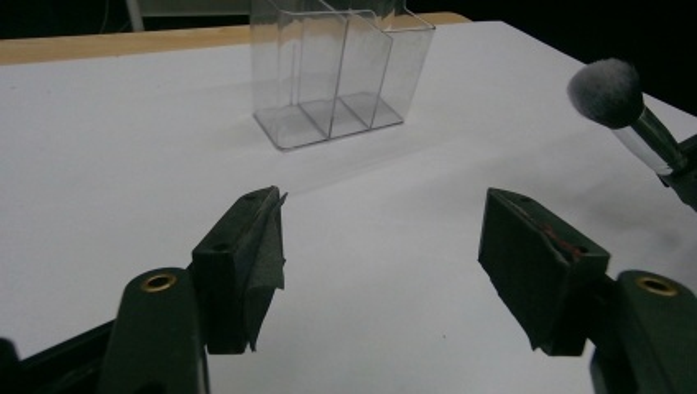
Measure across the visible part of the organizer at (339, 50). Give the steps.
Physical span ≈ 13.3 cm
Edge pixels: (252, 74), (420, 74)
Apparent span = 420 - 252 = 168 px
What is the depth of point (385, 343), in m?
0.18
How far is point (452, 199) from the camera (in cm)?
26.9
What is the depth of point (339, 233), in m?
0.23
